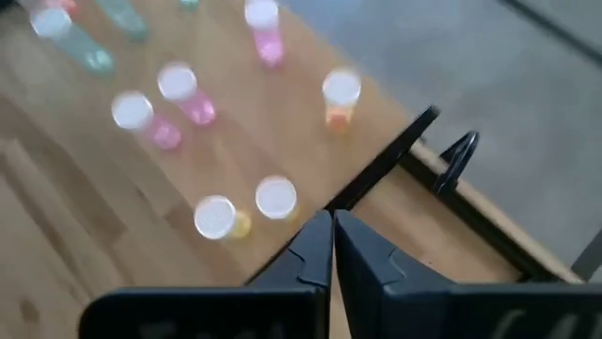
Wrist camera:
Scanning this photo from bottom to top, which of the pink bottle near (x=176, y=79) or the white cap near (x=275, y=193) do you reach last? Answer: the pink bottle
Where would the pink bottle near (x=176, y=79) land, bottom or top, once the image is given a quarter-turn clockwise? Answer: top
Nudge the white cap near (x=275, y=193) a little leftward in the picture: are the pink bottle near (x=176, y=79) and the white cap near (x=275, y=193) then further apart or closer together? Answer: closer together
